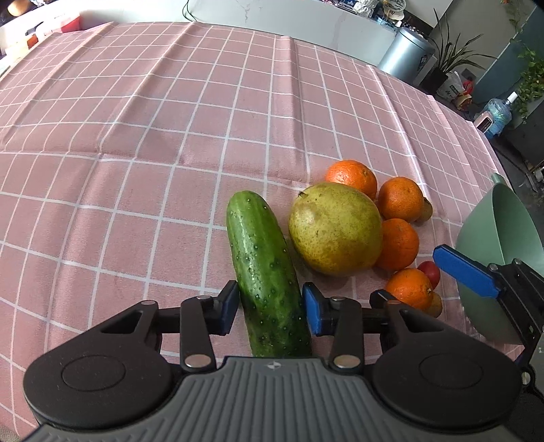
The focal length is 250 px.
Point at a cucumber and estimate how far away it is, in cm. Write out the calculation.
Pixel: (272, 304)
Opposite edges: (238, 281), (294, 269)
Apparent span = sqrt((294 - 238)^2 + (281 - 269)^2) = 57 px
True span ≈ 3.2 cm
Depth = focal length * true span / apparent span = 250 * 3.2 / 57 = 14.0 cm
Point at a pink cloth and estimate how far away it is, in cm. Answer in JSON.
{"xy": [133, 131], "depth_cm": 20.5}
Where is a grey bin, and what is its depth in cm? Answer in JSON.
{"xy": [408, 52], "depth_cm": 104.5}
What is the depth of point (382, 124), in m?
0.314
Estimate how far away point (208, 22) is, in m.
1.115
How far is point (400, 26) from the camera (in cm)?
113.0
